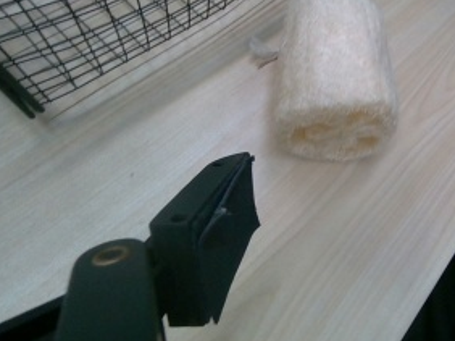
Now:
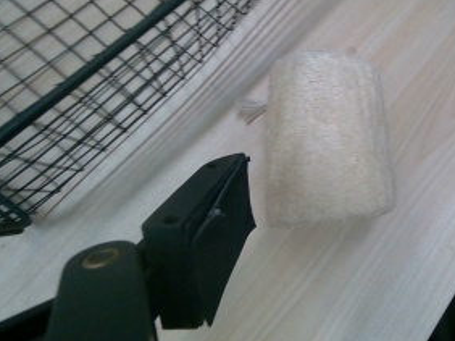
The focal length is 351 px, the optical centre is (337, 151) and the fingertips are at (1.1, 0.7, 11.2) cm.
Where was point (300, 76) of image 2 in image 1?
out of view
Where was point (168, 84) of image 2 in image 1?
[191, 22]
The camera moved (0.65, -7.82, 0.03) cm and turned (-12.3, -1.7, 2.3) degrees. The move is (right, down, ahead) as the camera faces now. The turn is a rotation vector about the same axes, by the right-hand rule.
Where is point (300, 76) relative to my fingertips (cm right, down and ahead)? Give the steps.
In image 1: out of view, so can't triangulate
Depth ~ 15.4 cm
Right of the camera = (x - centre x) * depth / focal length = (300 - 337) * 15.4 / 351 = -1.6 cm
Down from the camera = (y - centre y) * depth / focal length = (76 - 151) * 15.4 / 351 = -3.3 cm
From the fingertips = (right, down, depth) - fingertips = (-1.6, -3.3, 15.4) - (1.1, 0.7, 11.2) = (-2.7, -4.0, 4.2) cm
Would closing now pinch that exact spot? no
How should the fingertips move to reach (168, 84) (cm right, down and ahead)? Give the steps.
In image 1: (191, 22)
Lens distortion: small
Without the rotation = (191, 22) rotated by (12.3, 1.7, -2.3) degrees = (181, -63)
Disparity in y = -63 - 84 = -147 px
Pixels from centre = -63 - 151 = -214 px
Depth = (focal length * move down - pixels from centre * move ahead) / disparity = (351 * (-7.82) - (-214) * 0.03) / (-147) = (-2744.82 - (-6.42)) / (-147) = -2738.4 / (-147) = 18.6 cm
Right of the camera = (x - centre x) * depth / focal length = (168 - 337) * 18.6 / 351 = -9.0 cm
Down from the camera = (y - centre y) * depth / focal length = (84 - 151) * 18.6 / 351 = -3.6 cm
From the fingertips = (right, down, depth) - fingertips = (-9.0, -3.6, 18.6) - (1.1, 0.7, 11.2) = (-10.1, -4.3, 7.4) cm
Would closing now pinch that exact spot? no
